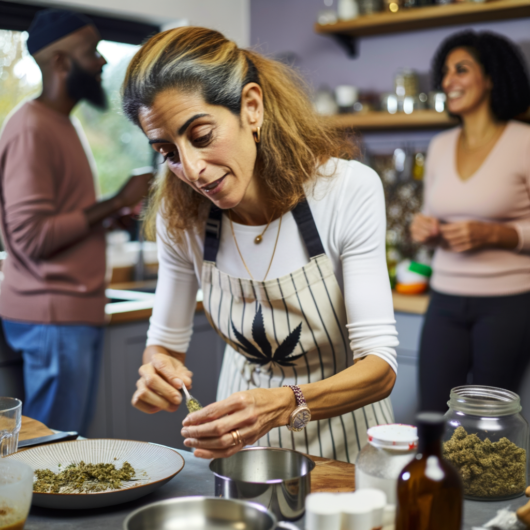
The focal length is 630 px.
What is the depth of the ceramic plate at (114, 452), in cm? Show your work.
Edges: (8, 457), (183, 458)
Actual size ≈ 27.8 cm
Apparent size = √((183 - 8)² + (458 - 457)²) = 175 px
Depth = focal length · actual size / apparent size = 630 · 27.8 / 175 = 100.1 cm
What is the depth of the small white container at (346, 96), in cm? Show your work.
Edges: (335, 95), (357, 95)
Actual size ≈ 11.5 cm
Apparent size = 357 - 335 = 22 px
Depth = focal length · actual size / apparent size = 630 · 11.5 / 22 = 329.3 cm
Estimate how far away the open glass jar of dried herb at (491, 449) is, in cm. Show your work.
Edges: (486, 385), (486, 500)
Actual size ≈ 15.9 cm
Apparent size = 500 - 385 = 115 px
Depth = focal length · actual size / apparent size = 630 · 15.9 / 115 = 87.1 cm
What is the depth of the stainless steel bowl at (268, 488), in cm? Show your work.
Edges: (209, 465), (315, 465)
Actual size ≈ 13.3 cm
Apparent size = 315 - 209 = 106 px
Depth = focal length · actual size / apparent size = 630 · 13.3 / 106 = 79.0 cm
